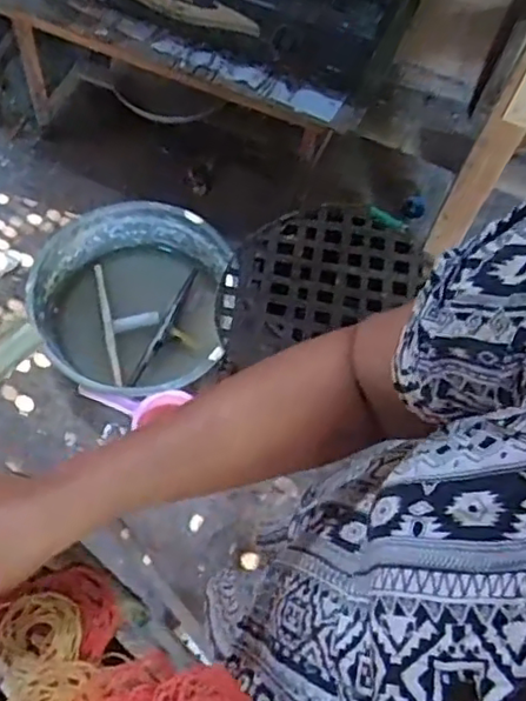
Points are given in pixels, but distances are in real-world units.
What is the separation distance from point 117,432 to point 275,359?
3.576 ft

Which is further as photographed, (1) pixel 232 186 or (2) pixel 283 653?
(1) pixel 232 186

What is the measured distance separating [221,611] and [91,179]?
123.5 cm

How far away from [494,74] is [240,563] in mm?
1112

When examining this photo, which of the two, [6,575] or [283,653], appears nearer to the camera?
[6,575]

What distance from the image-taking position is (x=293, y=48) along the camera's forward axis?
4.020 ft

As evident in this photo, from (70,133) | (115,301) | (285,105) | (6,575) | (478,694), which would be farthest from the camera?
(70,133)

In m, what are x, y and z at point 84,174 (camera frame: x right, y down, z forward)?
(-0.454, -0.447, 1.795)

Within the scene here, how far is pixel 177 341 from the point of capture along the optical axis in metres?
1.501

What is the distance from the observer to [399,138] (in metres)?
1.342

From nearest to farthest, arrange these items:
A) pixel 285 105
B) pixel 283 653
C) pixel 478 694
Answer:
1. pixel 478 694
2. pixel 283 653
3. pixel 285 105

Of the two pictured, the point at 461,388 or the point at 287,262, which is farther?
the point at 287,262

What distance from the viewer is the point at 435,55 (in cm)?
166.1

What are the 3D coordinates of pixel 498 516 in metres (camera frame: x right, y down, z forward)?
(0.100, 0.071, 0.316)

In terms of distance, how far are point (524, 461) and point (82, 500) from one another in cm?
25.8

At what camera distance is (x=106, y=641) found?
1.555 ft

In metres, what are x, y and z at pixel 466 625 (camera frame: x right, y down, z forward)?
(0.087, 0.118, 0.320)

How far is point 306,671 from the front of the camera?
481 mm

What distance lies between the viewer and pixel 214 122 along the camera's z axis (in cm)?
167.8

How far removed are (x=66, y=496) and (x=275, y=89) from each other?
0.984 m

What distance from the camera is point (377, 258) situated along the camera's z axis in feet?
4.420

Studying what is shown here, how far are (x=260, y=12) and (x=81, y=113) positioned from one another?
67.9 centimetres

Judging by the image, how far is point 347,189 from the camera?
1816 mm
